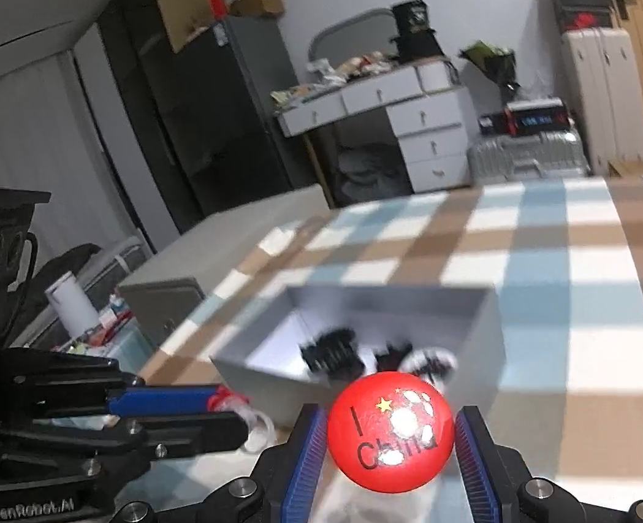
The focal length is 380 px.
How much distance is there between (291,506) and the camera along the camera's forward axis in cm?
7.0

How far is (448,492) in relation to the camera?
162 millimetres

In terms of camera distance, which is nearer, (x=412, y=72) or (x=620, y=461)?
(x=620, y=461)

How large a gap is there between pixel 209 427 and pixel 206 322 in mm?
382

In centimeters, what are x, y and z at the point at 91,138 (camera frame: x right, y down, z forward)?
(-212.4, -117.0, 284.6)

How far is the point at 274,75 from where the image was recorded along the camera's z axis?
209.9 centimetres

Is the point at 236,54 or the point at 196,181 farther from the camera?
the point at 196,181

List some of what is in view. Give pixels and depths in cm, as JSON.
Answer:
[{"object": "badge", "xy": [391, 431], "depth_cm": 10.8}]

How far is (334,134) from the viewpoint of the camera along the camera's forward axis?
233.8 cm

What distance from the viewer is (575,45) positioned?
1.066 meters

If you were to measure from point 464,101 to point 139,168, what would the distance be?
97.34 inches

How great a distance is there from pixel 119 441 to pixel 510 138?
4.893ft

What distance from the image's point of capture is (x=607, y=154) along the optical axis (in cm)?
119.5

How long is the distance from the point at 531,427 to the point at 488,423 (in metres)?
0.027

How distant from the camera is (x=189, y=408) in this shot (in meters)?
0.152

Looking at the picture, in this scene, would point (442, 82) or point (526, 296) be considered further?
point (442, 82)

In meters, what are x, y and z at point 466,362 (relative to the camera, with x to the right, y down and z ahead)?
(0.070, 0.048, 0.168)

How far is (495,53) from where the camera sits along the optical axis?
1455mm
